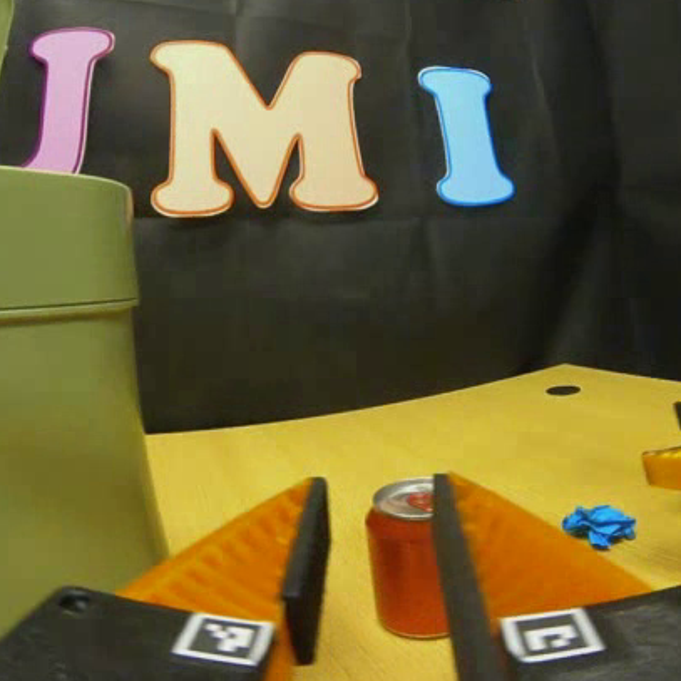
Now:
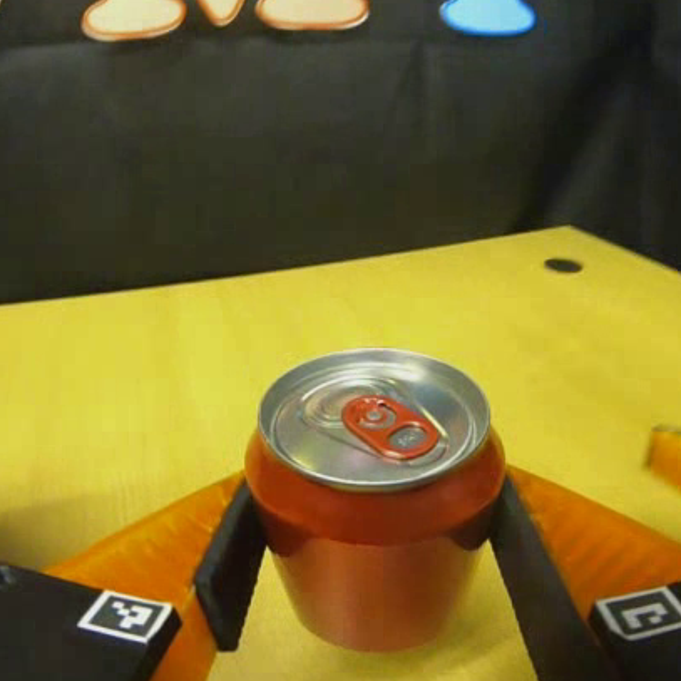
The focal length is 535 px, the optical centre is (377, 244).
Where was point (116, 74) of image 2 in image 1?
[181, 246]
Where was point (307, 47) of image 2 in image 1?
[332, 227]
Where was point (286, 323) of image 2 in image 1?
[333, 449]
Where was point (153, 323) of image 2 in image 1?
[213, 454]
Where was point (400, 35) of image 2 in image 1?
[406, 213]
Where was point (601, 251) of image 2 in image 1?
[596, 376]
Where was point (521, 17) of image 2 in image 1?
[502, 187]
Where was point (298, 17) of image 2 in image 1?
[323, 201]
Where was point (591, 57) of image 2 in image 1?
[567, 213]
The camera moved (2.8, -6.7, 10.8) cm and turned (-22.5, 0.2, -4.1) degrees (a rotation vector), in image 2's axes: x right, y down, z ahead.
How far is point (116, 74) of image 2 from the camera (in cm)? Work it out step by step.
In image 1: (181, 246)
Lens distortion: too large to triangulate
Depth ≈ 51.1 cm
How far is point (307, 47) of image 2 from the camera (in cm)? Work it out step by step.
In image 1: (332, 227)
Lens distortion: too large to triangulate
Depth ≈ 59.9 cm
